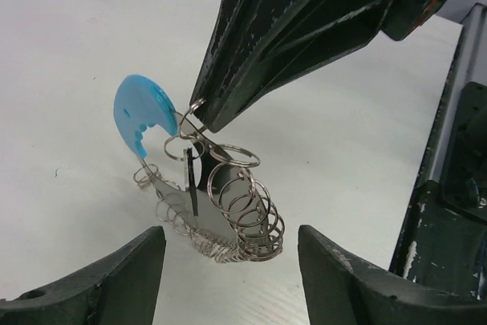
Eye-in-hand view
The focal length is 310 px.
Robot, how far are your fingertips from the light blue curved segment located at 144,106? around 0.080 metres
